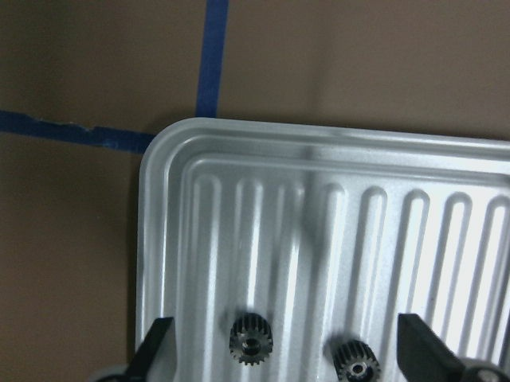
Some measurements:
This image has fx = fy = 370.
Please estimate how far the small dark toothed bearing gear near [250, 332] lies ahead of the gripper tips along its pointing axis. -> approximately 1.9cm
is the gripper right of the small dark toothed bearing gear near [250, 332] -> yes
